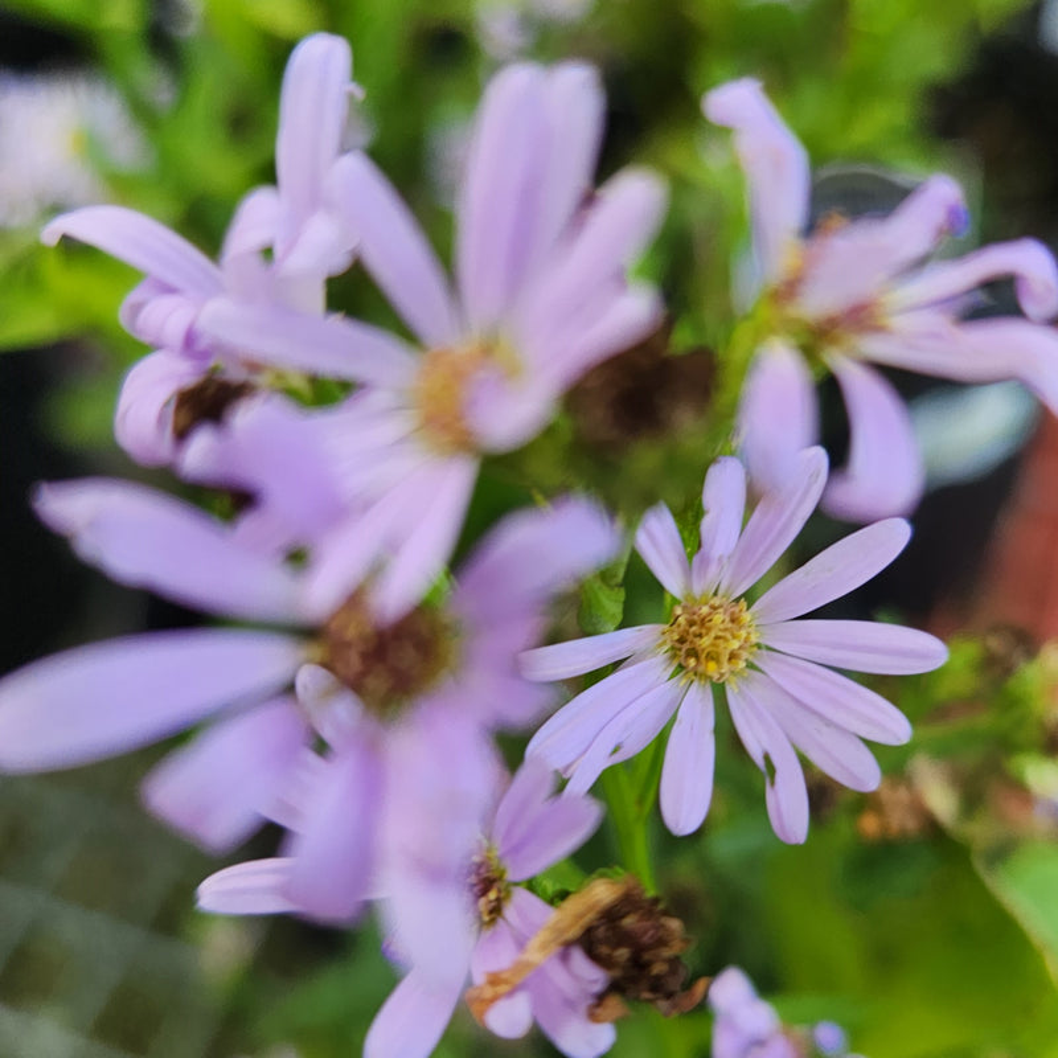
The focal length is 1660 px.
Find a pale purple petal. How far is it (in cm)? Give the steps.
Location: (165, 549)
Opposite edges: (39, 491), (295, 607)
Size in pixels = √((295 - 39)² + (607 - 491)²) = 281 px
Actual size ≈ 1.4 cm
Distance from the camera = focal length × actual size / size in pixels = 1660 × 1.4 / 281 = 8.3 cm
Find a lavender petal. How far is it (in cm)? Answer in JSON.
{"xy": [874, 450], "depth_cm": 9.5}
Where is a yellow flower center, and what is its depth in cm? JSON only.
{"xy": [452, 390], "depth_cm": 8.8}
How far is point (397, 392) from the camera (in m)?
0.090
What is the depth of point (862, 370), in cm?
10.2
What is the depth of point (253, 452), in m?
0.076
